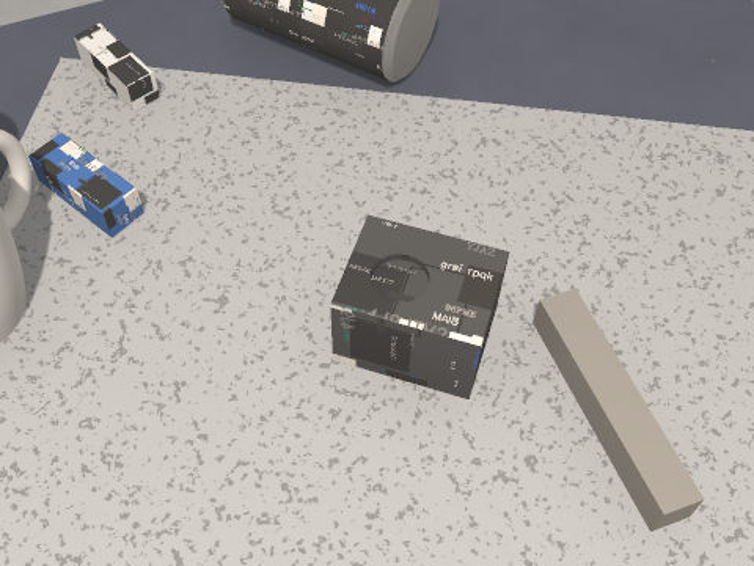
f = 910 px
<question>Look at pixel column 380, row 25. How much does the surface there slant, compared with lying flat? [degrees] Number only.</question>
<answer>56</answer>
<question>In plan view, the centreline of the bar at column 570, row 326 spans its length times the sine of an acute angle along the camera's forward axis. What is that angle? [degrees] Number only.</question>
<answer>69</answer>
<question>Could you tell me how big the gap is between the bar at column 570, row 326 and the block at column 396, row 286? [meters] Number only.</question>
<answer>0.02</answer>
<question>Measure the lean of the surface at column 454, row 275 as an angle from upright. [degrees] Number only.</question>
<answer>90</answer>
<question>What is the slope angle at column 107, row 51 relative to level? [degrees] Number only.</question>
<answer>1</answer>
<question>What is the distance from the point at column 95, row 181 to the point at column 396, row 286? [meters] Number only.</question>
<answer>0.18</answer>
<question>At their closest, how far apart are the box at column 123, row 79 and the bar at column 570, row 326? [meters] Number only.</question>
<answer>0.27</answer>
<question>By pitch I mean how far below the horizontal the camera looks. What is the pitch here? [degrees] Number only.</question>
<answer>55</answer>
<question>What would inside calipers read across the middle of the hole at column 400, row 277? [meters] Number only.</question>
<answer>0.03</answer>
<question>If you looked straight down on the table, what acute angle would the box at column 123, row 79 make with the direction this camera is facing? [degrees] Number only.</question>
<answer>44</answer>
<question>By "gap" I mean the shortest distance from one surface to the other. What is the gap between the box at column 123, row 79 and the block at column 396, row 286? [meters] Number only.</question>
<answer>0.18</answer>
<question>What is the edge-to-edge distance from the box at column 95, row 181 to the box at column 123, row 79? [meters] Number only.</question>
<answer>0.05</answer>
